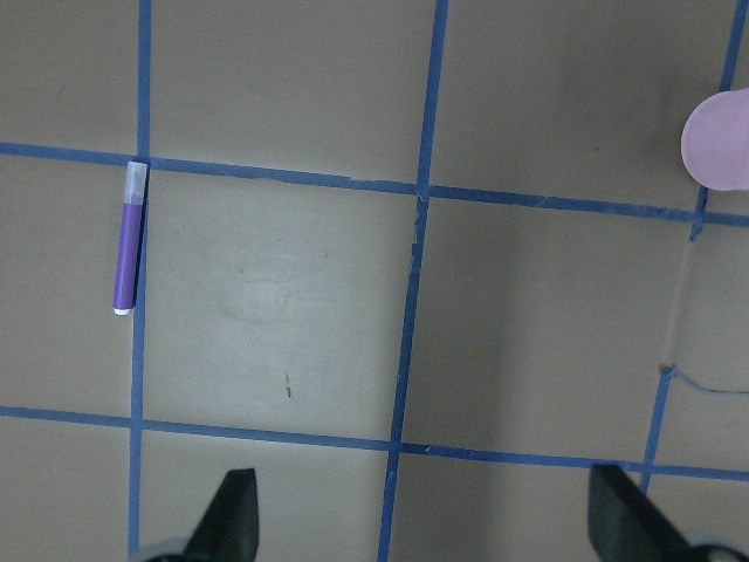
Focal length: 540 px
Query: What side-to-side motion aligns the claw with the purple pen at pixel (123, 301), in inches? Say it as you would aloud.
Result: Left by nine inches
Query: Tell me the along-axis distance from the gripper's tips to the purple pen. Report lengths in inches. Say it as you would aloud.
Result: Twelve inches
